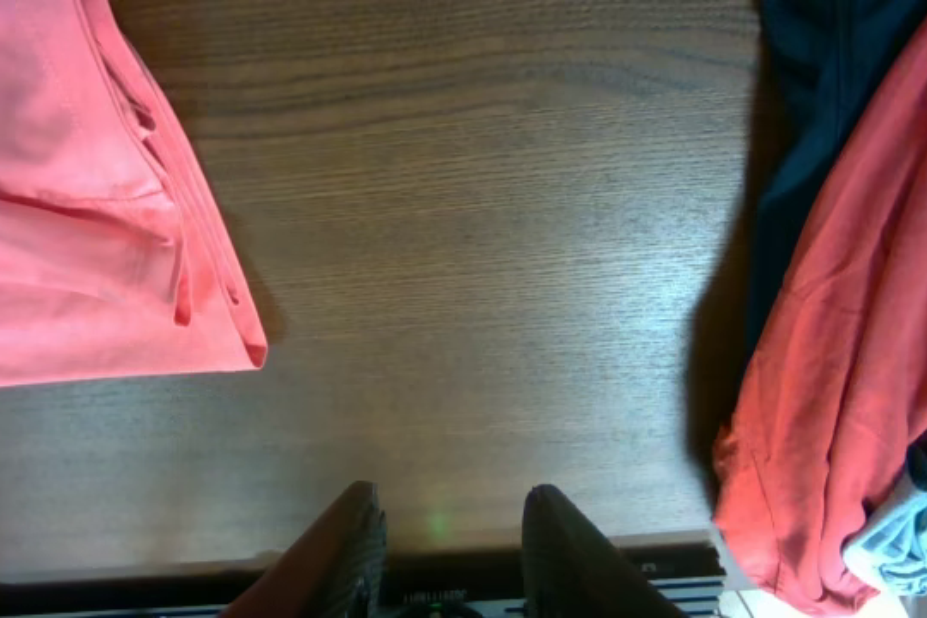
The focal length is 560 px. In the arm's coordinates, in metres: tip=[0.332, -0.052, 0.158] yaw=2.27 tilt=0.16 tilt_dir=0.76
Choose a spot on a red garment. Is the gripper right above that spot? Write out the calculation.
Red garment: at (879, 340)
Going straight down, the gripper lands at: (448, 169)
Offset right in the image ≈ 0.177 m
Offset up in the image ≈ -0.056 m
Image right, in the arm's axes = (cos(yaw), sin(yaw)) = (cos(2.27), sin(2.27)) = (-0.644, 0.765)
Image up, in the arm's axes = (-sin(yaw), cos(yaw)) = (-0.765, -0.644)
Move = offset right × image right + offset up × image up = 0.177 × (-0.644, 0.765) + (-0.056) × (-0.765, -0.644) = (-0.071, 0.171) m
Target = tip + move = (0.332, -0.052) + (-0.071, 0.171) = (0.261, 0.119) m
Length of the move = √((-0.071)² + 0.171²) = 0.185 m
Lined up (within 0.02 m)? 0.185 ≥ 0.02, so no
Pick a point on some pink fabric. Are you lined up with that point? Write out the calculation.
Pink fabric: at (74, 280)
Going straight down, the gripper lands at: (448, 169)
Offset right in the image ≈ -0.181 m
Offset up in the image ≈ -0.055 m
Image right, in the arm's axes = (cos(yaw), sin(yaw)) = (cos(2.27), sin(2.27)) = (-0.644, 0.765)
Image up, in the arm's axes = (-sin(yaw), cos(yaw)) = (-0.765, -0.644)
Move = offset right × image right + offset up × image up = -0.181 × (-0.644, 0.765) + (-0.055) × (-0.765, -0.644) = (0.159, -0.103) m
Target = tip + move = (0.332, -0.052) + (0.159, -0.103) = (0.491, -0.155) m
Length of the move = √(0.159² + (-0.103)²) = 0.189 m
Lined up (within 0.02 m)? 0.189 ≥ 0.02, so no
